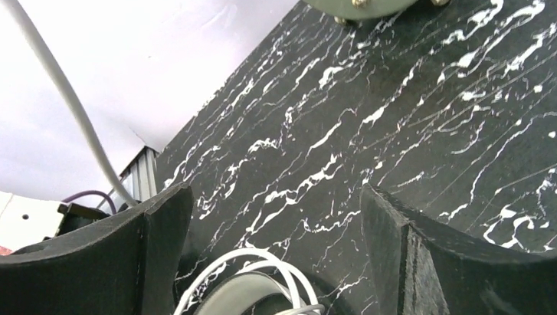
The distance from the camera to the spot at 493,190 comes out to 0.26 meters.
The distance from the camera to the spot at 70,283 comes out to 0.07 meters.
The distance from the camera to the spot at 185,21 comes out to 0.66 meters.
The distance from the camera to the spot at 535,65 comes out to 0.29 meters.
The distance from the camera to the spot at 267,287 comes out to 0.32 meters.
The distance from the camera to the spot at 352,159 comes out to 0.37 meters.
The scene depth at the spot at 267,209 is 0.42 meters.
